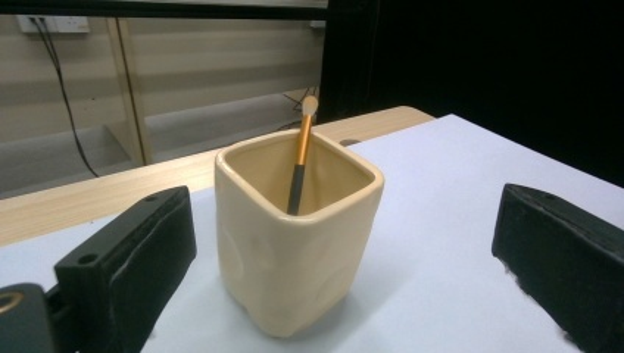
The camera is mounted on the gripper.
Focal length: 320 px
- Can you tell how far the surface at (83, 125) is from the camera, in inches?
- I'd estimate 46.1 in.
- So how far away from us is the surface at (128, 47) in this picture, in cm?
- That's 115.5 cm.
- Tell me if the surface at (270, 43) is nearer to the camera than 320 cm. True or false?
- true
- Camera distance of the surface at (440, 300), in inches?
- 10.1 in or so.
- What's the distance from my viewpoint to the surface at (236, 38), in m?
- I'd estimate 1.427 m.
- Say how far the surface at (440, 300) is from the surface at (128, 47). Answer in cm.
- ~131.6 cm
